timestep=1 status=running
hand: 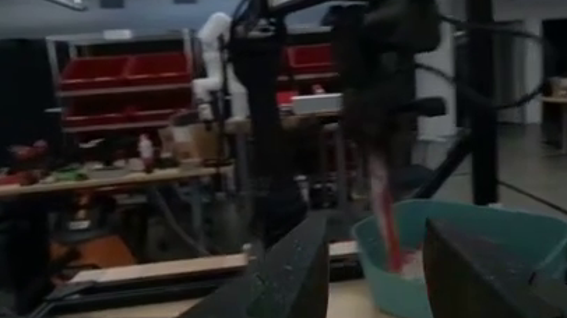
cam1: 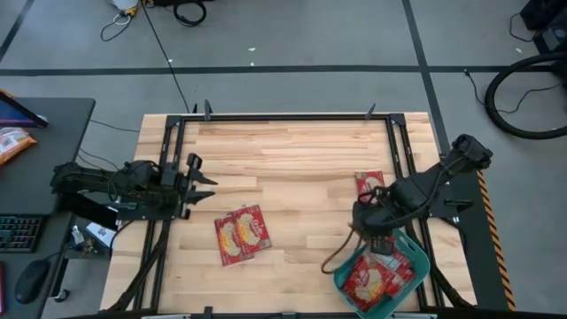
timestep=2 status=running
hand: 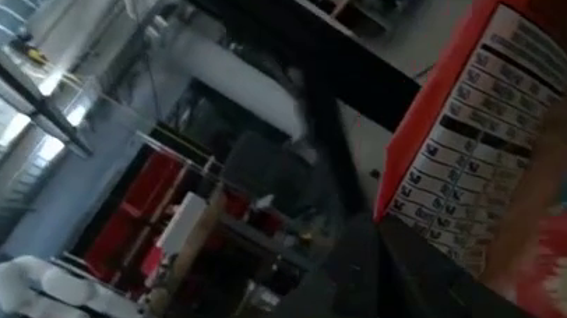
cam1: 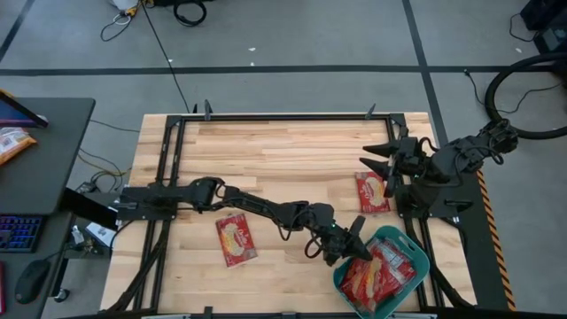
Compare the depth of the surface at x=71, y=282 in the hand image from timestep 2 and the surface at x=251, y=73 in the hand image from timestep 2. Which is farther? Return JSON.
{"value": "surface at x=251, y=73 in the hand image from timestep 2"}

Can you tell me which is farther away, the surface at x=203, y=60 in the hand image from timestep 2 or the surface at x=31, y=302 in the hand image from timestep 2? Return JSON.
{"value": "surface at x=203, y=60 in the hand image from timestep 2"}

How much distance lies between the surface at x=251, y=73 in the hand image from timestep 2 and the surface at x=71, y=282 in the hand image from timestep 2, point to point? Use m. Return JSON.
{"value_m": 3.00}

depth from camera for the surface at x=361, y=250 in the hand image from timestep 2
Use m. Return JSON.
{"value_m": 0.08}

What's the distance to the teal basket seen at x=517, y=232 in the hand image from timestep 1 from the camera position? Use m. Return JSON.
{"value_m": 0.59}

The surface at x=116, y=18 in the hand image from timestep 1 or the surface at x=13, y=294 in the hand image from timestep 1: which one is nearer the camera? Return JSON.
{"value": "surface at x=13, y=294 in the hand image from timestep 1"}

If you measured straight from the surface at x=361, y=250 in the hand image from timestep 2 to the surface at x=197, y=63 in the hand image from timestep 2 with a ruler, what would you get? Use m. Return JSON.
{"value_m": 4.68}

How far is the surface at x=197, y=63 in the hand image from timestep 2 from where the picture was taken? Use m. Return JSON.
{"value_m": 4.59}

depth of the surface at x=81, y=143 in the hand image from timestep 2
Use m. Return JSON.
{"value_m": 4.39}

